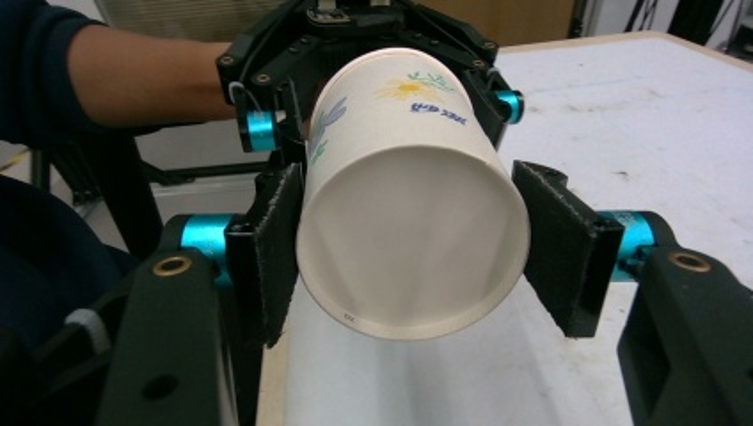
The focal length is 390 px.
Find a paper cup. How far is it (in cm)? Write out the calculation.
Pixel: (414, 226)
Endpoints: (297, 252), (493, 149)
Size in the image = √((493 - 297)² + (252 - 149)²) = 221 px
Real size ≈ 4.9 cm
Depth = focal length · real size / size in the image = 390 · 4.9 / 221 = 8.6 cm
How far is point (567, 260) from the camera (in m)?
0.08
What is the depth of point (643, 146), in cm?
33.0
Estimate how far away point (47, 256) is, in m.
0.28
